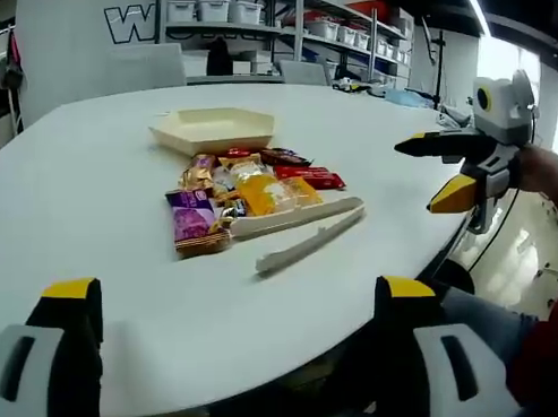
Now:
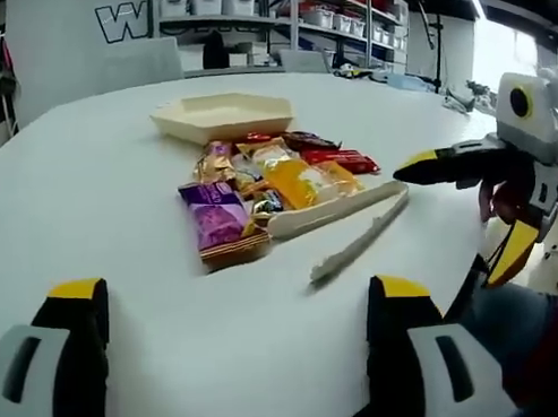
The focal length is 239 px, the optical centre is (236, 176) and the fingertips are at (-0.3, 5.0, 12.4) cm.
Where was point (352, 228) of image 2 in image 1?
[303, 234]
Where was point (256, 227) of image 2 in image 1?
[219, 227]
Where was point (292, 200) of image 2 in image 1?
[254, 208]
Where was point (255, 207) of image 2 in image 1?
[223, 212]
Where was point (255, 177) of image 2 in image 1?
[228, 188]
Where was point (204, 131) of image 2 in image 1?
[192, 145]
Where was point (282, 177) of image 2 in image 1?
[250, 189]
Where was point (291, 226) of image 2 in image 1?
[249, 229]
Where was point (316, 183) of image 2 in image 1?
[277, 196]
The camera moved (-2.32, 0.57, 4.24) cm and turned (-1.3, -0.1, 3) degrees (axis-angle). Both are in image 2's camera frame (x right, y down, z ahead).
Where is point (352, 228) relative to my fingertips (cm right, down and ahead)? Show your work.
Same point in image 1: (303, 234)
Lens distortion: too large to triangulate
Depth by eye ≈ 15.8 cm
Right of the camera ≈ 8.5 cm
Down from the camera ≈ 3.8 cm
From the fingertips = (right, down, depth) − fingertips = (8.5, 3.8, 15.8) − (-0.3, 5.0, 12.4) = (8.8, -1.2, 3.4) cm
Between the fingers? no
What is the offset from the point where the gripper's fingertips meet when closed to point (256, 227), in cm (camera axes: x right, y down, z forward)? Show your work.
Same point in image 1: (219, 227)
Lens distortion: small
Corrected for the turn = (219, 227) rotated by (1.3, 0.1, -3) degrees = (222, 222)
Disparity in x = 222 − 256 = -34 px
Pixels from centre = 222 − 236 = -14 px
Depth = (focal length × move right − pixels from centre × move ahead) ÷ disparity = (239 × (-2.32) − (-14) × 4.24) ÷ (-34) = (-554.48 − (-59.36)) ÷ (-34) = -495.12 ÷ (-34) = 14.6 cm
Right of the camera = (x − centre x) × depth ÷ focal length = (256 − 236) × 14.6 ÷ 239 = 1.2 cm
Down from the camera = (y − centre y) × depth ÷ focal length = (227 − 176) × 14.6 ÷ 239 = 3.1 cm
From the fingertips = (right, down, depth) − fingertips = (1.2, 3.1, 14.6) − (-0.3, 5.0, 12.4) = (1.5, -1.9, 2.2) cm
Between the fingers? no
